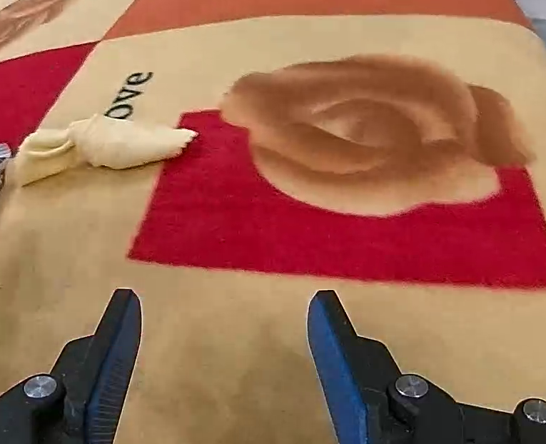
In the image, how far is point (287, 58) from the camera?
0.233 meters

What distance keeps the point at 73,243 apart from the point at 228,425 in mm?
102

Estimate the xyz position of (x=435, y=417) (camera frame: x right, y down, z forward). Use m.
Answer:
(0.032, 0.037, 0.074)

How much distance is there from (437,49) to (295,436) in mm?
206

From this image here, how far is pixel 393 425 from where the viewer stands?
3.03 inches

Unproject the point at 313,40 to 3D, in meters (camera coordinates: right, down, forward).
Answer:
(0.026, -0.105, 0.242)

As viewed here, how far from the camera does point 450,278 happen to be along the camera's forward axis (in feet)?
0.458

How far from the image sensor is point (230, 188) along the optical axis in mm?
179

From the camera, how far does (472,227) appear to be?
0.494 ft

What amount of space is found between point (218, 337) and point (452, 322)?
0.076 meters

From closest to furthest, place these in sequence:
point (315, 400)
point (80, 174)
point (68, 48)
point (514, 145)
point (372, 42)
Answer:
point (315, 400)
point (514, 145)
point (80, 174)
point (372, 42)
point (68, 48)

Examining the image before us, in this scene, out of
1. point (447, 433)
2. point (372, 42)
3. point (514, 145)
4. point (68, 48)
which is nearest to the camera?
point (447, 433)

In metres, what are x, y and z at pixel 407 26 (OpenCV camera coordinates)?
(0.084, -0.115, 0.239)

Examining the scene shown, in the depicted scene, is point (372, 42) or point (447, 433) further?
point (372, 42)

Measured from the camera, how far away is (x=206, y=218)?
0.562 feet

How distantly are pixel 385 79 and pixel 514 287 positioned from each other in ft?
0.405

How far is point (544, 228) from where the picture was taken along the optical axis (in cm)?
14.4

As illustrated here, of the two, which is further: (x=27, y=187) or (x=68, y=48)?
(x=68, y=48)

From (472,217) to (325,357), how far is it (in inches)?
3.34

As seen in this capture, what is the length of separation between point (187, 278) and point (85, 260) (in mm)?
47

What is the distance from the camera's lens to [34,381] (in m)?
0.074

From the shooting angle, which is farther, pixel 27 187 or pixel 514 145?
pixel 27 187

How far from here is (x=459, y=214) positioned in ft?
0.508
